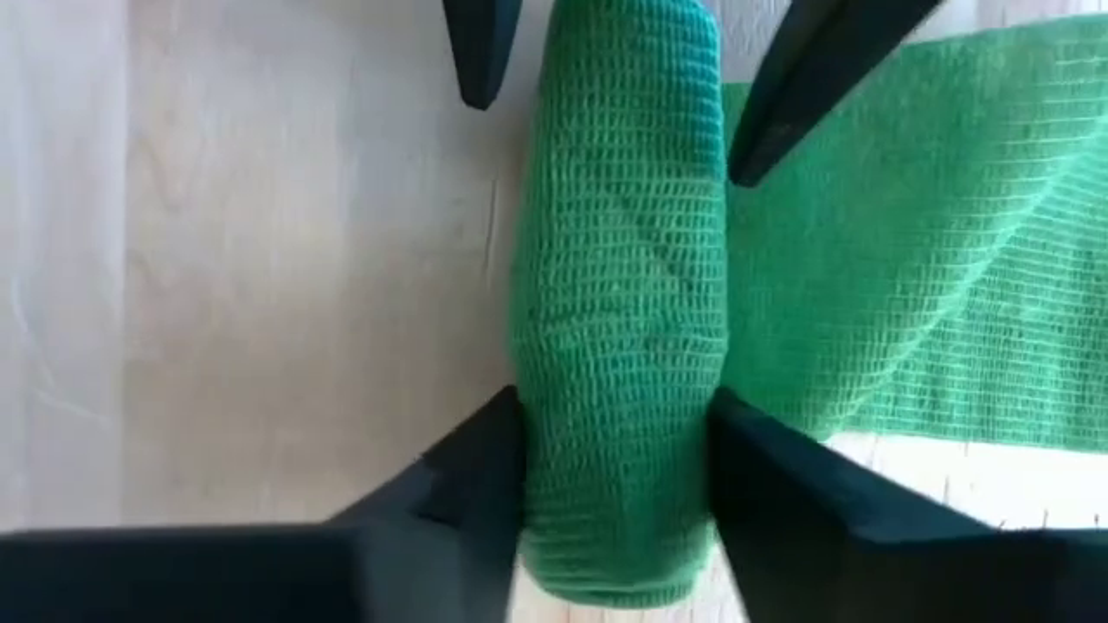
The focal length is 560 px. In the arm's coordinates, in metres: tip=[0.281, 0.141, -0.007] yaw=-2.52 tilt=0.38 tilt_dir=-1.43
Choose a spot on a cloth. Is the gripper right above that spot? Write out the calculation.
Cloth: pixel (906, 258)
Spot straight below the gripper: (617, 408)
Offset right in the image ~ 0.057 m
Offset up in the image ~ 0.029 m
Image right, in the arm's axes = (cos(yaw), sin(yaw)) = (cos(-2.52), sin(-2.52)) = (-0.813, -0.582)
Image up, in the arm's axes = (-sin(yaw), cos(yaw)) = (0.582, -0.813)
Move = offset right * image right + offset up * image up = 0.057 * (-0.813, -0.582) + 0.029 * (0.582, -0.813) = (-0.029, -0.057) m
Goal = tip + move = (0.281, 0.141) + (-0.029, -0.057) = (0.252, 0.084) m
Length of the move = sqrt((-0.029)**2 + (-0.057)**2) = 0.064 m
Lined up (within 0.02 m)? 0.064 >= 0.02, so no
